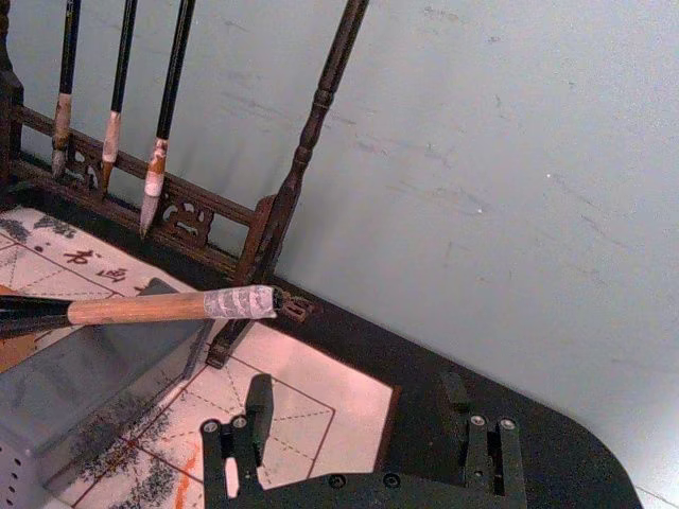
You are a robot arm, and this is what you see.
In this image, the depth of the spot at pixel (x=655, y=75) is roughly 31.2 cm.
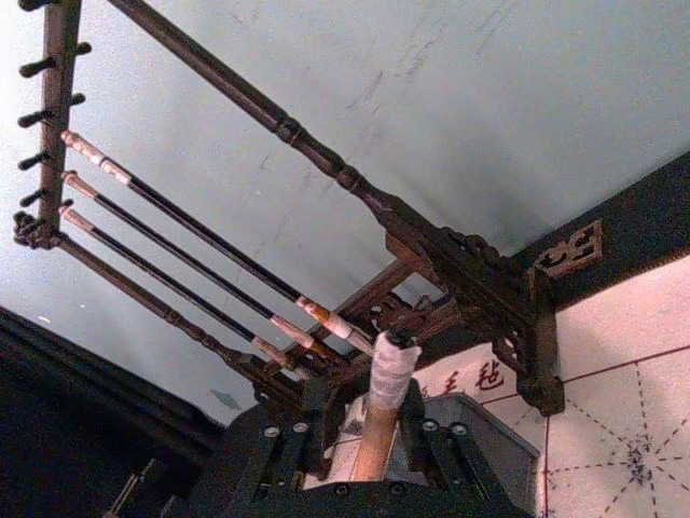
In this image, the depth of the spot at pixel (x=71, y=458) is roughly 86.8 cm.
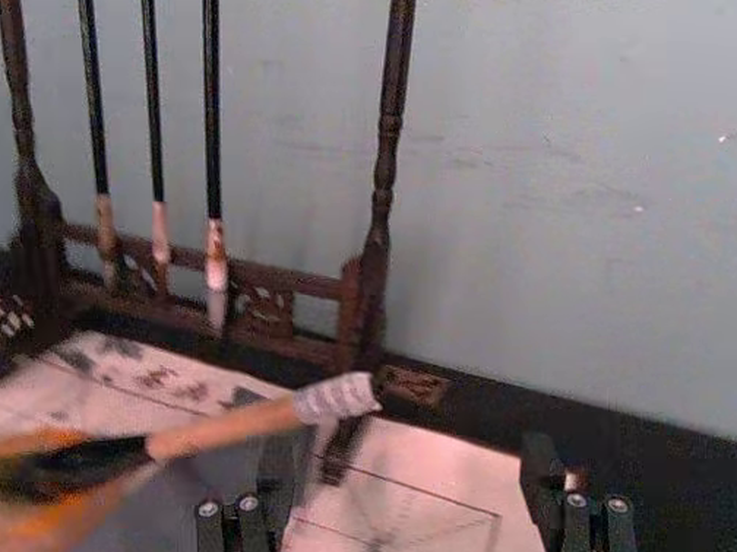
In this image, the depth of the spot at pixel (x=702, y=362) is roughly 39.7 cm.
